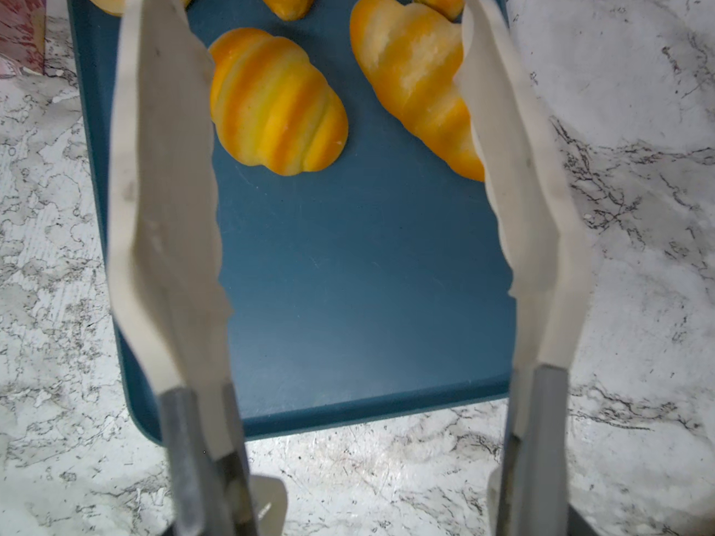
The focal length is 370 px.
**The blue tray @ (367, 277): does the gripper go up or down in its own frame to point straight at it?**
down

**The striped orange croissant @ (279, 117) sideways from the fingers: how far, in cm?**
left: 5.2cm

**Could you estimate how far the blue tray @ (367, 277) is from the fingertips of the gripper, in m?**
~0.150m

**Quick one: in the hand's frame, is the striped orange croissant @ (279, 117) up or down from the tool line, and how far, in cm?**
up: 6.9cm

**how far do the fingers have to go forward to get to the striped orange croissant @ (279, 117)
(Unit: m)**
~0.149m

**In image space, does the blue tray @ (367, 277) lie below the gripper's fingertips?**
no

